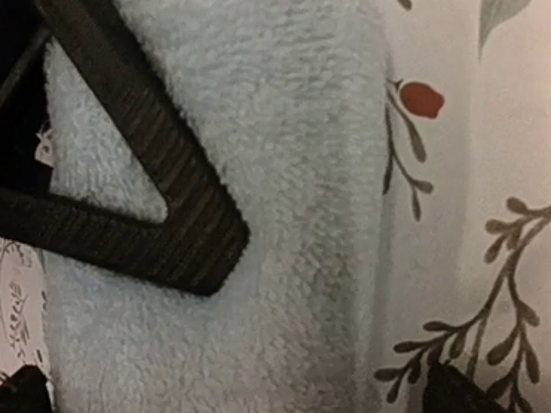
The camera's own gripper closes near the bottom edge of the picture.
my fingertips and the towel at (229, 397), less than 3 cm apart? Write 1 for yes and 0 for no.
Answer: 1
